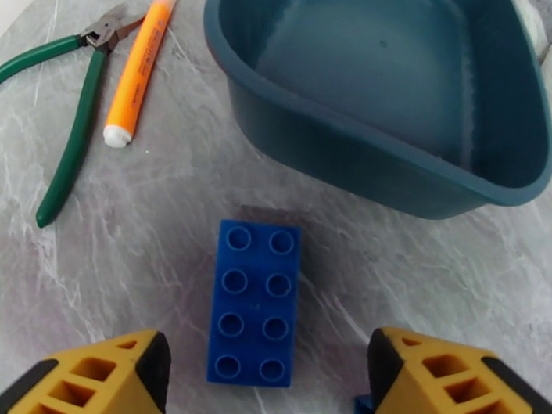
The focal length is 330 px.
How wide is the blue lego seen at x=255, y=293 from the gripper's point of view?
1.2 in.
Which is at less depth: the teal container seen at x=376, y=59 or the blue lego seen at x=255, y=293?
The blue lego.
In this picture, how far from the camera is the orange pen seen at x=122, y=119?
5.7 in.
